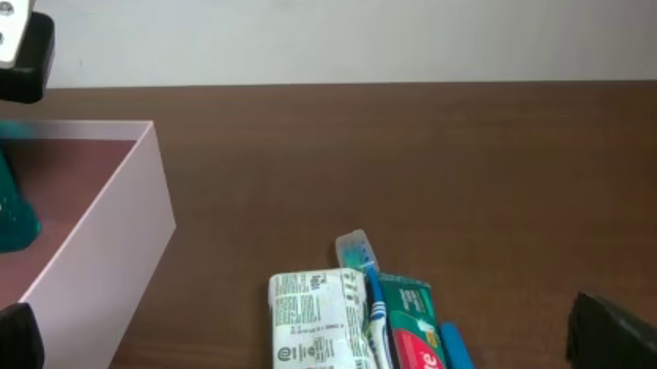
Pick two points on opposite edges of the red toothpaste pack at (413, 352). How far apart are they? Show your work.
True size ≈ 2.4 cm
Opposite edges: (398, 356), (441, 346)
Size in the image = √((441 - 398)² + (356 - 346)²) = 44 px
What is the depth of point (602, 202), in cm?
39.7
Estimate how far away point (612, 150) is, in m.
0.46
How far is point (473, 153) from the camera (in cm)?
47.1
